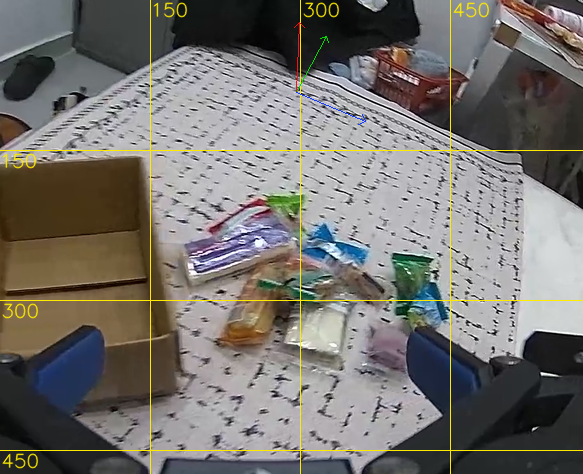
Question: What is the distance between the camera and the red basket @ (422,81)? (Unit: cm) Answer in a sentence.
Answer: I'd estimate 80.2 cm.

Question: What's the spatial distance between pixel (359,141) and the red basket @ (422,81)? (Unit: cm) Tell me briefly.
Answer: Straight line: 20.9 cm.

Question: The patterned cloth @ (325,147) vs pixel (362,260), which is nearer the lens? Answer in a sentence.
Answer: Pixel (362,260) is closer to the camera.

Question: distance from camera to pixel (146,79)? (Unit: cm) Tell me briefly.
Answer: About 69.7 cm.

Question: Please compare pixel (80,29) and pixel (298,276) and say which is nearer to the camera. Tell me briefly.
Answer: pixel (298,276)

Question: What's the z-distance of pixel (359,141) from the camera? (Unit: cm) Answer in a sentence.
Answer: The camera is 70.8 cm from pixel (359,141).

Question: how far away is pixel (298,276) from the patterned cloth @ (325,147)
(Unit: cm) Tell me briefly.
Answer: roughly 30.7 cm

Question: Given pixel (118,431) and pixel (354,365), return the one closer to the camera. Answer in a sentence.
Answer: I'd say pixel (118,431).

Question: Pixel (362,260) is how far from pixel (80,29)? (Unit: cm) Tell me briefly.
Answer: Roughly 165.0 cm.

